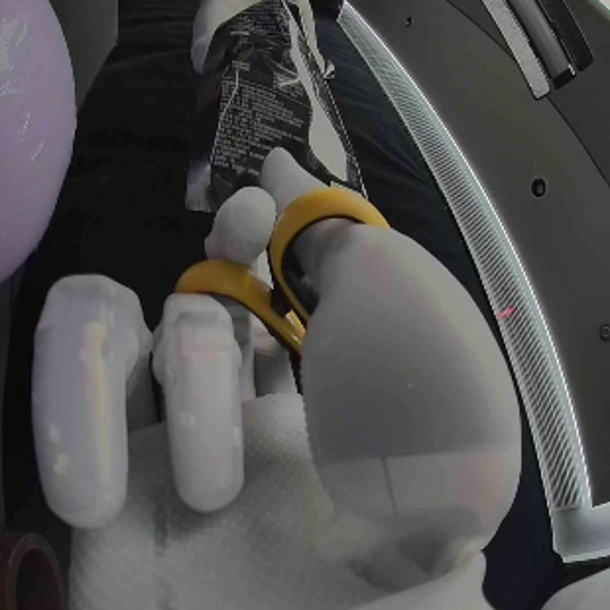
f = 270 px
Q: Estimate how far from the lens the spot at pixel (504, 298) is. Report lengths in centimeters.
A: Roughly 113.8 cm from the viewpoint.
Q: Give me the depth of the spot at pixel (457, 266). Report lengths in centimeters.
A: Approximately 119.9 cm.
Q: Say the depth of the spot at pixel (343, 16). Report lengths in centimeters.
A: 203.8 cm from the camera.
